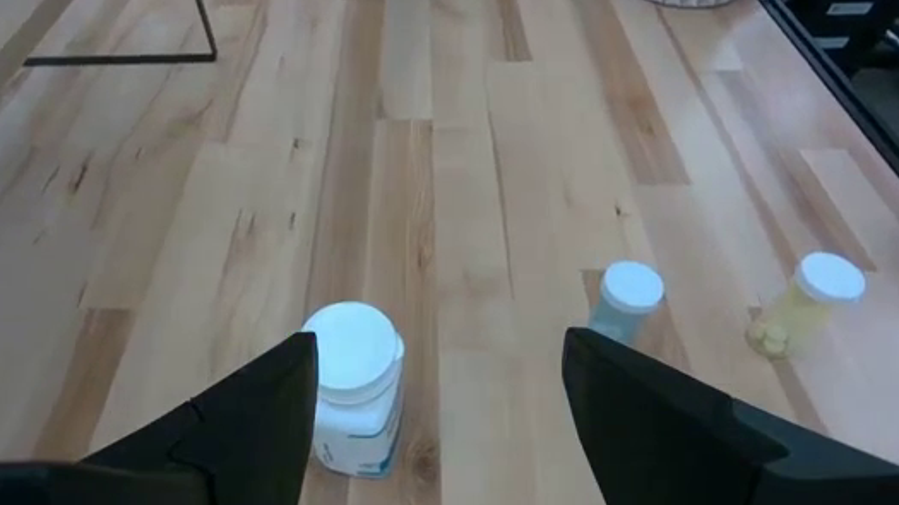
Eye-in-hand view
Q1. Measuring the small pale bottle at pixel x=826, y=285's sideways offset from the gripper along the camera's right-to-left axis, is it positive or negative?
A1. negative

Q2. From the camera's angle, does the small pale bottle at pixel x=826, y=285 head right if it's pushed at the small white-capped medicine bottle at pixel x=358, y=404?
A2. no

